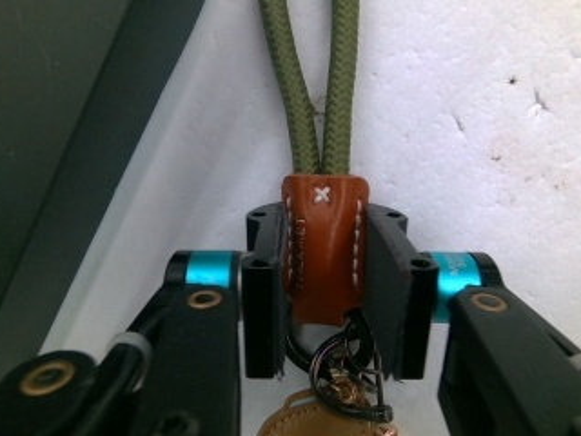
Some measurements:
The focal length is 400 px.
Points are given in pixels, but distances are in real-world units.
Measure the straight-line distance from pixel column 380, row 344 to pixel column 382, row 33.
0.078 m.
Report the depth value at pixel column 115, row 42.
0.080 m.
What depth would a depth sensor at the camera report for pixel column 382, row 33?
0.103 m.
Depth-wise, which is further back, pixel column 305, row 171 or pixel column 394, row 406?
Pixel column 394, row 406.
